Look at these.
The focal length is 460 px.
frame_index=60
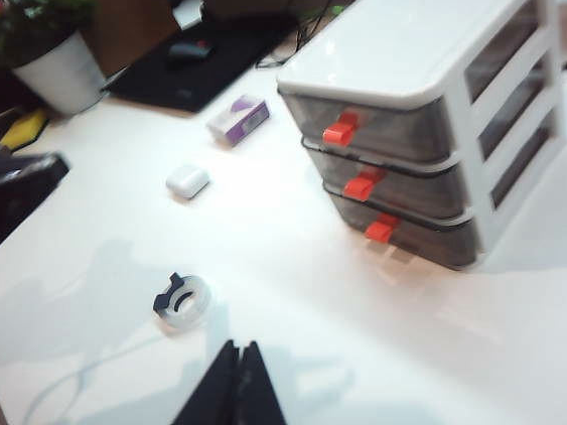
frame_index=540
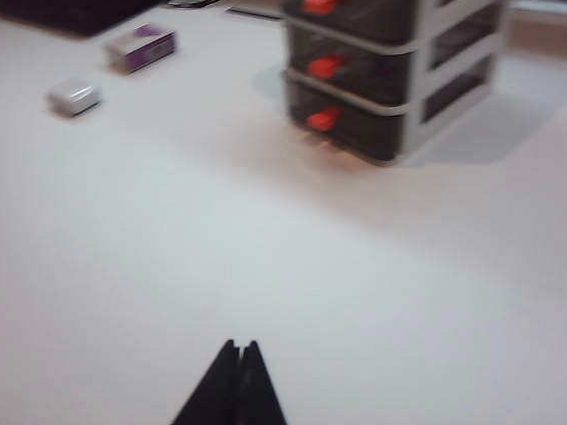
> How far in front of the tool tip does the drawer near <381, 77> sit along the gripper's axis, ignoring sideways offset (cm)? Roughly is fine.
About 27cm, forward only.
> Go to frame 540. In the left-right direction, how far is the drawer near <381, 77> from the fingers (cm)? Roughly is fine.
Looks like 7cm right.
